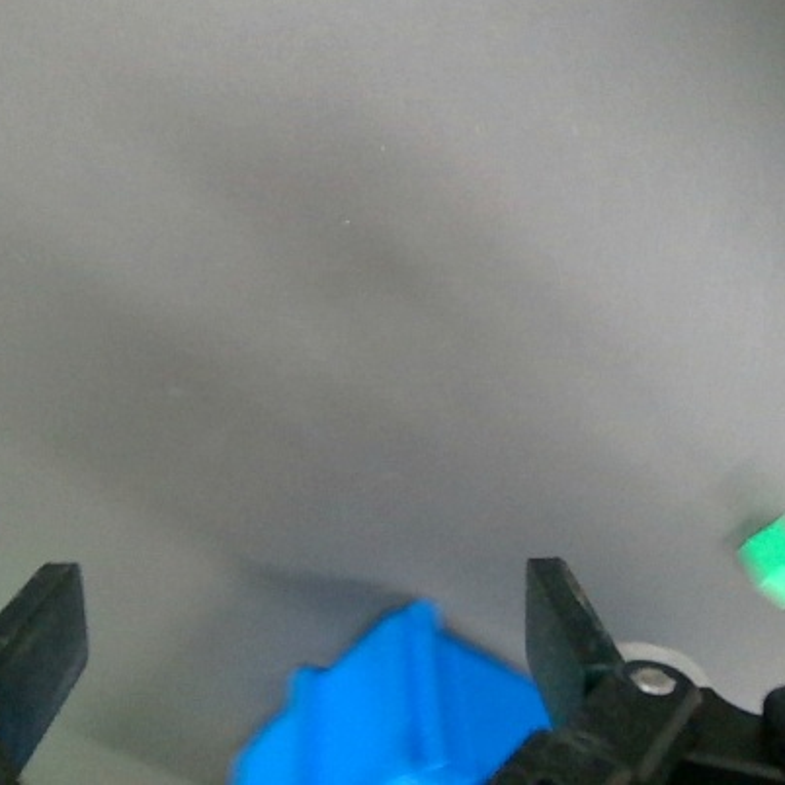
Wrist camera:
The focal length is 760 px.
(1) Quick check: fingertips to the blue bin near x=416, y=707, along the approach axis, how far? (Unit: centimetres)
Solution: 30.7
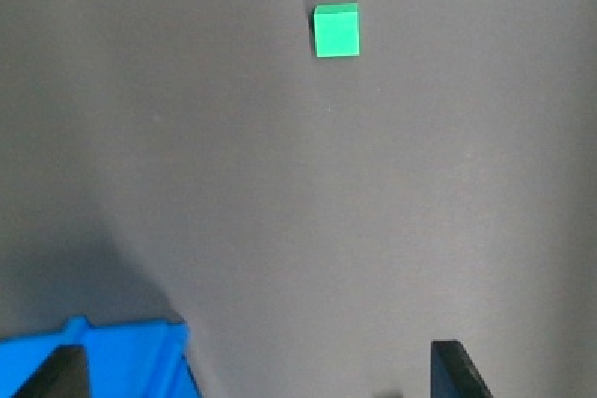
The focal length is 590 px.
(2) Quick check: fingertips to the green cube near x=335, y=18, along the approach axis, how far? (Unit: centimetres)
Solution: 31.0
